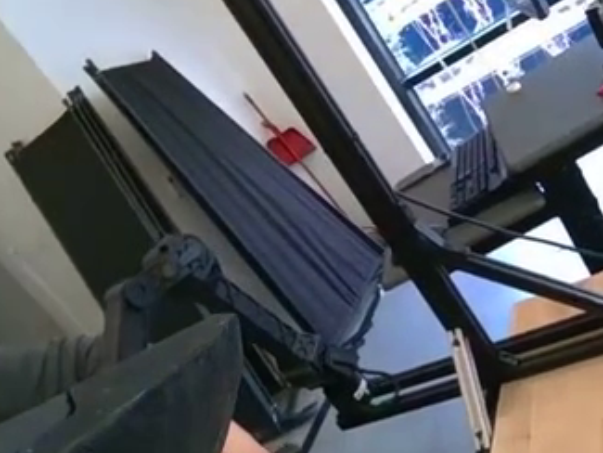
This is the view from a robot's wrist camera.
**distance from camera to the point at 279,140?
[A] 410 cm [B] 98 cm [C] 837 cm [D] 201 cm**
A

**distance from camera to the point at 494,38?
[A] 360 cm [B] 90 cm [C] 180 cm**
A

**distance from camera to the point at 546,103?
[A] 124 cm [B] 262 cm**
A

**distance from camera to the point at 318,440?
[A] 1174 cm [B] 284 cm [C] 577 cm [D] 139 cm**
B

